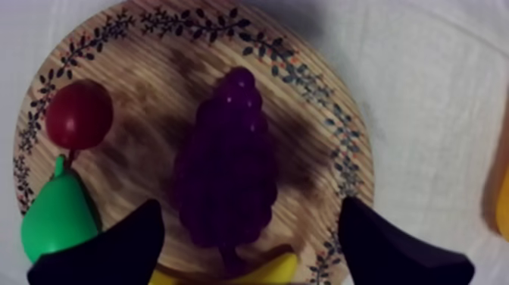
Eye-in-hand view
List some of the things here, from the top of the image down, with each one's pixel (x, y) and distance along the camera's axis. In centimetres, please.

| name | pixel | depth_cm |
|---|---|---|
| round wooden plate | [157, 61] | 18.8 |
| red toy cherry | [79, 116] | 16.0 |
| purple grape bunch | [226, 170] | 16.3 |
| green toy pear | [60, 217] | 16.4 |

